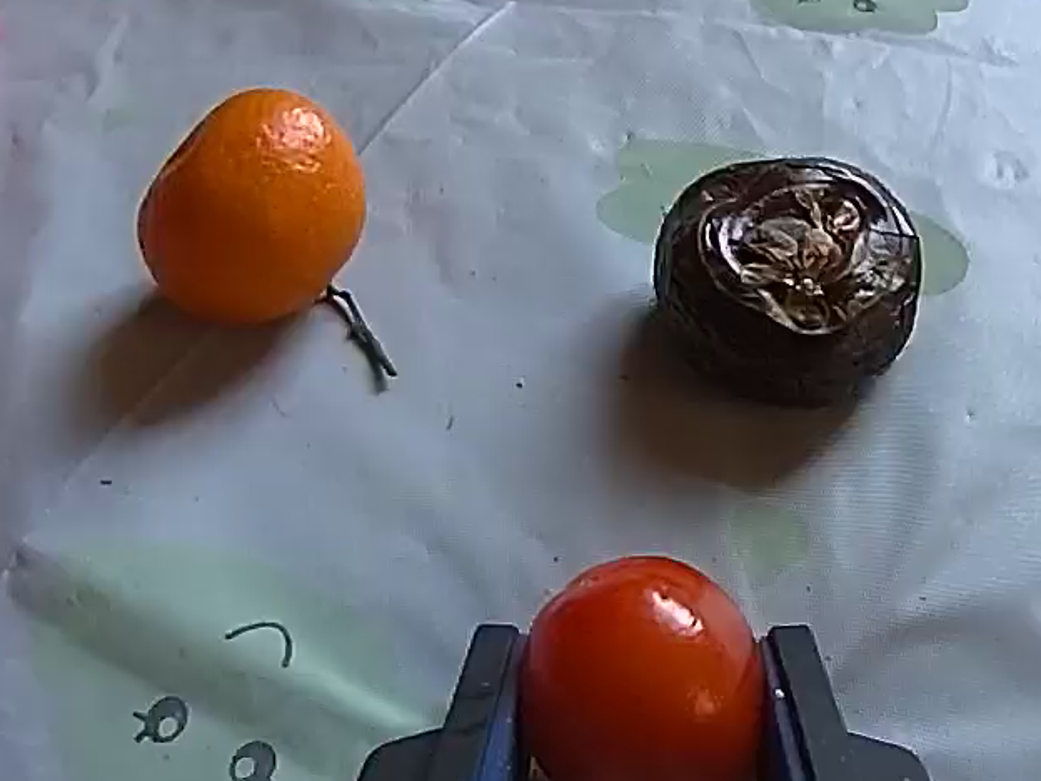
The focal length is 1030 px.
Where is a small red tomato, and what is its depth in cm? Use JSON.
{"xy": [641, 700], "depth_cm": 10.2}
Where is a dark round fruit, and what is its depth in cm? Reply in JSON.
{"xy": [789, 271], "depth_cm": 14.6}
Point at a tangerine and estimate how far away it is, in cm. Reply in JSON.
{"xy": [251, 217], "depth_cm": 15.0}
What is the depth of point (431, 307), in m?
0.171
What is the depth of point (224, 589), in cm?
13.3
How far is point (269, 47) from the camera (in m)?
0.235
